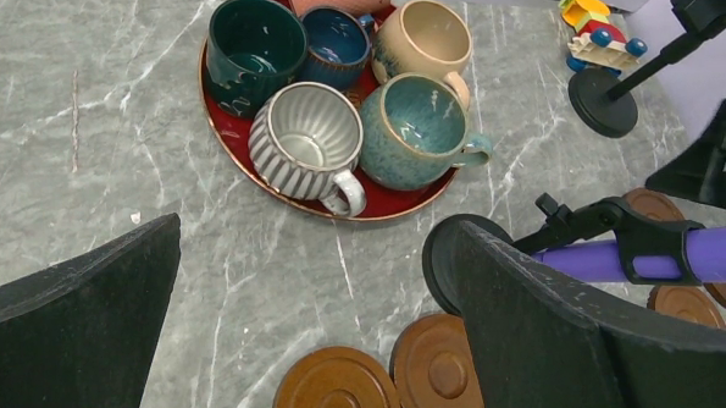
Operator: sideways move needed to align with the brown coaster near (x=337, y=407)? Give it in cm.
Robot: 0.9 to the right
Operator: How far does the arm still need to advance before the fingertips are even with the red plate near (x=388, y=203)? Give it in cm. Leave out the unit.
Robot: 20.3
Operator: lateral offset of the red plate from the end effector's fingertips. Give it in cm.
Robot: 5.8 to the right
Operator: How far back from the lens is the brown coaster near (x=337, y=407)? Give it in cm. Leave out the unit.
Robot: 39.0
